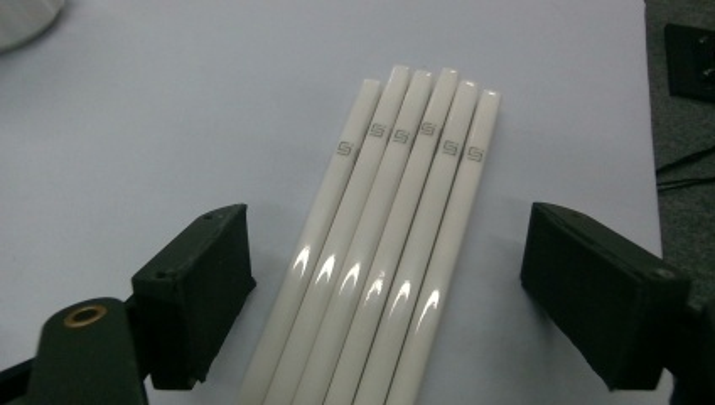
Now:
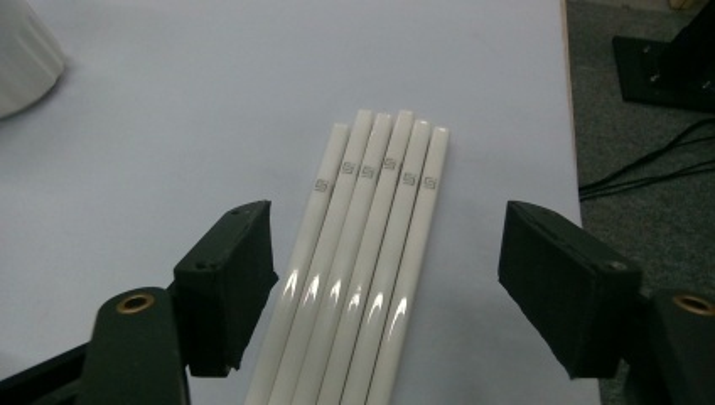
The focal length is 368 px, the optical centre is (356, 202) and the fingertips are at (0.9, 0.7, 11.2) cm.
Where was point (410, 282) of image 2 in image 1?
[445, 270]
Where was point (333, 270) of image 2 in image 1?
[351, 250]
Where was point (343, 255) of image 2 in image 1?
[365, 232]
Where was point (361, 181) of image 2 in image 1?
[392, 146]
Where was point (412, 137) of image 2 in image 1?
[455, 100]
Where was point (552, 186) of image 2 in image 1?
[622, 168]
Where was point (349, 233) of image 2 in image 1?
[375, 206]
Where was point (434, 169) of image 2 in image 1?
[480, 139]
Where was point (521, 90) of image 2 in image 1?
[590, 54]
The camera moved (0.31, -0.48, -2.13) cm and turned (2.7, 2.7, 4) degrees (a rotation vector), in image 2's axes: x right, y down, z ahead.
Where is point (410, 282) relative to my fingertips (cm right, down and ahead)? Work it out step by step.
Match in image 1: (445, 270)
Lens distortion: small
Corrected for the turn = (445, 270) rotated by (-2.7, -2.7, -4) degrees = (433, 281)
Shift in x = 433 − 410 = 23 px
Pixels from centre = 433 − 356 = 77 px
Depth = (focal length × move right − pixels from centre × move ahead) ÷ shift = (368 × 0.31 − 77 × (-2.13)) ÷ 23 = (114.08 − (-164.01)) ÷ 23 = 278.09 ÷ 23 = 12.1 cm
Right of the camera = (x − centre x) × depth ÷ focal length = (410 − 356) × 12.1 ÷ 368 = 1.8 cm
Down from the camera = (y − centre y) × depth ÷ focal length = (282 − 202) × 12.1 ÷ 368 = 2.6 cm
From the fingertips = (right, down, depth) − fingertips = (1.8, 2.6, 12.1) − (0.9, 0.7, 11.2) = (0.9, 1.9, 0.9) cm
Between the fingers? no
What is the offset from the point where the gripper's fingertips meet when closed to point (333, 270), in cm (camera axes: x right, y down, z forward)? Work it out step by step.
Match in image 1: (351, 250)
Lens distortion: small
Corrected for the turn = (351, 250) rotated by (-2.7, -2.7, -4) degrees = (338, 269)
Shift in x = 338 − 333 = 5 px, too small to triangulate
Estimated depth ≈ 12.2 cm
Right of the camera = (x − centre x) × depth ÷ focal length = (333 − 356) × 12.2 ÷ 368 = -0.8 cm
Down from the camera = (y − centre y) × depth ÷ focal length = (270 − 202) × 12.2 ÷ 368 = 2.3 cm
From the fingertips = (right, down, depth) − fingertips = (-0.8, 2.3, 12.2) − (0.9, 0.7, 11.2) = (-1.7, 1.6, 1.0) cm
Between the fingers? no
